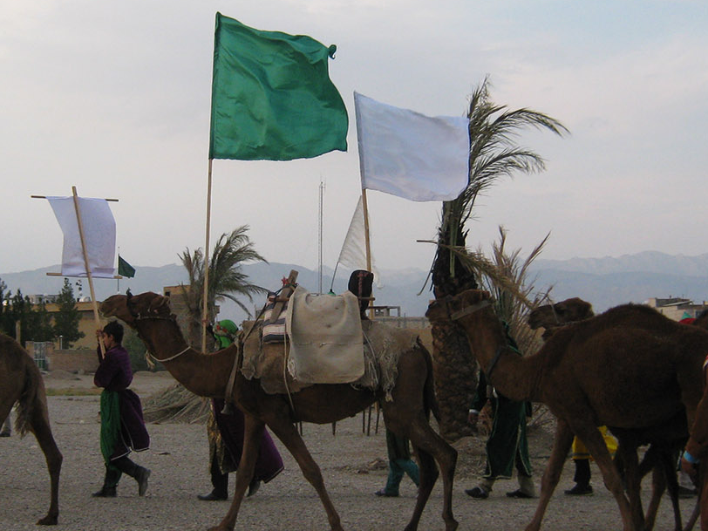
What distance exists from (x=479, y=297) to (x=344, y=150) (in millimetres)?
4532

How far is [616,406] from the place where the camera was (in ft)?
29.1

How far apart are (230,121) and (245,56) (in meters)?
0.87

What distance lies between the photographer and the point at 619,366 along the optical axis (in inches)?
349

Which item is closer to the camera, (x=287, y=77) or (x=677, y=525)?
(x=677, y=525)

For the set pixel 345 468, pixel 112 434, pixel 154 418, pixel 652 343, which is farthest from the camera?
pixel 154 418

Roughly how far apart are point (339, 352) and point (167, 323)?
70.1 inches

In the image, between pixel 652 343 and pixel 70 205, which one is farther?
pixel 70 205

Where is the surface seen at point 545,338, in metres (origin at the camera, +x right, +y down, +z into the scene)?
(1.69, 0.65, 10.04)

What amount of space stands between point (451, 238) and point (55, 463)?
8417 millimetres

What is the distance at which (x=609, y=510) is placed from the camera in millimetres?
11500

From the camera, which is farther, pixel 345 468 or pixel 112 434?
pixel 345 468

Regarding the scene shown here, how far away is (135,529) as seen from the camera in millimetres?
9636

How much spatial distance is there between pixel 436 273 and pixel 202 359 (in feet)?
25.6

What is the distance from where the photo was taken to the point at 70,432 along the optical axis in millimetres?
20646

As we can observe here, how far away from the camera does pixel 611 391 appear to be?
8.87 metres

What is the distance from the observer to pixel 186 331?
13.1m

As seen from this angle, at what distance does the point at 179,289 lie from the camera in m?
28.2

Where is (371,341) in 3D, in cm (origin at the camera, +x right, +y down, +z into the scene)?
(14, 66, 965)

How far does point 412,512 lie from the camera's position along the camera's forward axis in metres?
10.6

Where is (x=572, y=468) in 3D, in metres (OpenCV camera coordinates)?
(2.93, 2.74, 15.36)

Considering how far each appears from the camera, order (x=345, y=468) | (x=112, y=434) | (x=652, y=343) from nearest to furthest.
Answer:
(x=652, y=343), (x=112, y=434), (x=345, y=468)

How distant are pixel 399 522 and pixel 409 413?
4.39 ft
